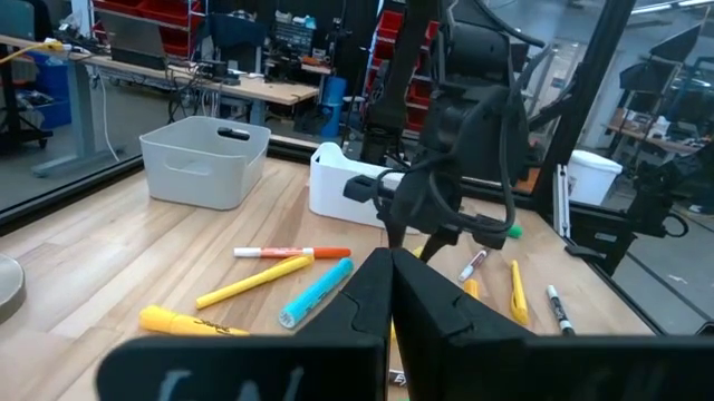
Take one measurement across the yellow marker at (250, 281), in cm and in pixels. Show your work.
True span ≈ 13.4 cm
Edges: (196, 305), (311, 255)
Span in pixels = √((311 - 196)² + (305 - 255)²) = 125 px
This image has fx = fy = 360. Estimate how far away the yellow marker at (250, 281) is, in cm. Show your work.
Depth = focal length × true span / span in pixels = 360 × 13.4 / 125 = 38.6 cm
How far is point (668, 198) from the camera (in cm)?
73.7
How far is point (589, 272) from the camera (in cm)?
54.4
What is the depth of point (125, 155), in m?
2.645
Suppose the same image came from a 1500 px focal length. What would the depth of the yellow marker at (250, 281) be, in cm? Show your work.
Depth = focal length × true span / span in pixels = 1500 × 13.4 / 125 = 160.8 cm
